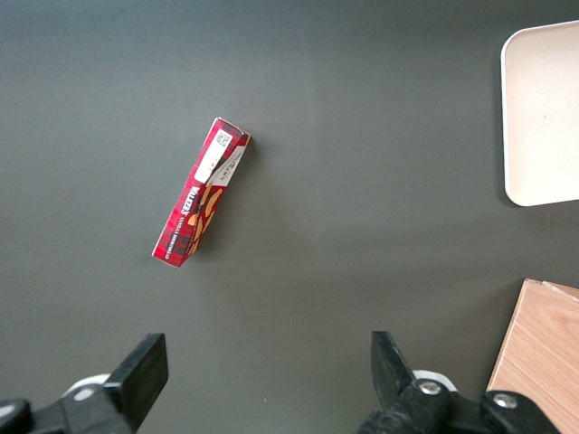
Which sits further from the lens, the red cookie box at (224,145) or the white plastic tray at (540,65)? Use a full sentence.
When the white plastic tray at (540,65) and the red cookie box at (224,145) are compared by camera distance, the farther is the white plastic tray.

